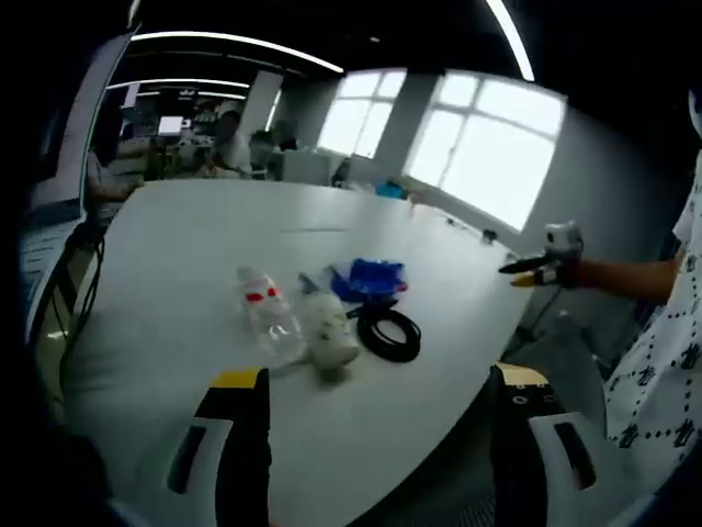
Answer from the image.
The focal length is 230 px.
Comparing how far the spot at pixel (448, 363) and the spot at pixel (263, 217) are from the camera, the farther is the spot at pixel (263, 217).
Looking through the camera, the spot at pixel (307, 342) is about 25.7 cm away.
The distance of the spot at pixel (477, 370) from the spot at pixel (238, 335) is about 37.9 cm.
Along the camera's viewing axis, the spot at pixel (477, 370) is 35.0 cm out.
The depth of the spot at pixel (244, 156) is 171.7 cm.
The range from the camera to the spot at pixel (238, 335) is 26.1 cm.
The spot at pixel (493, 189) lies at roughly 223.1 cm from the camera.
